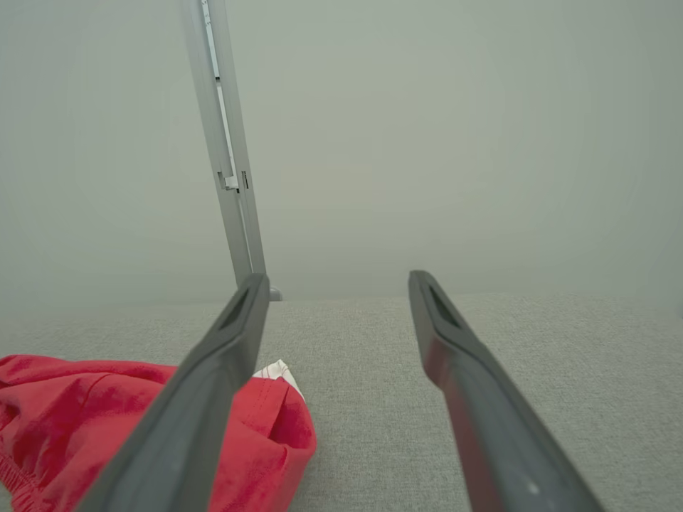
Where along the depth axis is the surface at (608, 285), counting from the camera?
Approximately 755 millimeters.
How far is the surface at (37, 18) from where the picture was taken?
Approximately 602 millimeters.
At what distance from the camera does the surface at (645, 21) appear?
Approximately 579 millimeters.
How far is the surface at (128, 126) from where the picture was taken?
Approximately 673 millimeters.
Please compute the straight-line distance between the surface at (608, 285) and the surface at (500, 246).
Approximately 253 millimeters.
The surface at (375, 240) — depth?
Approximately 742 millimeters.
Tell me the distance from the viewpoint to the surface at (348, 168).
Approximately 689 millimeters.
